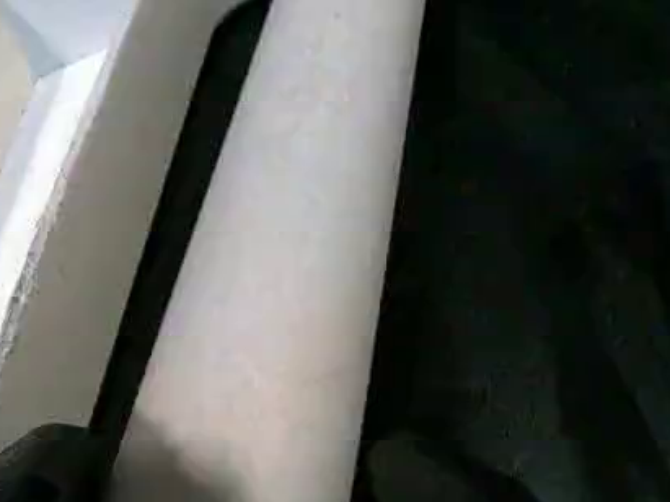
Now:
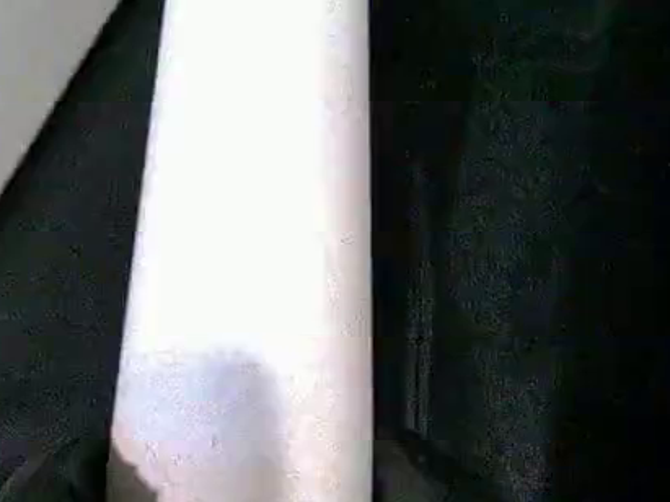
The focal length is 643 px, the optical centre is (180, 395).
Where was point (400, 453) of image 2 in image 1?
on the gripper
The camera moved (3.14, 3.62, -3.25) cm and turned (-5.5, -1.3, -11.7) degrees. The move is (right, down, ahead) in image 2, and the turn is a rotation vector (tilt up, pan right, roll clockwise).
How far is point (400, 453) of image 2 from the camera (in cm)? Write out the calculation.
In image 1: it moves with the camera, so can't triangulate
Depth ≈ 9.5 cm
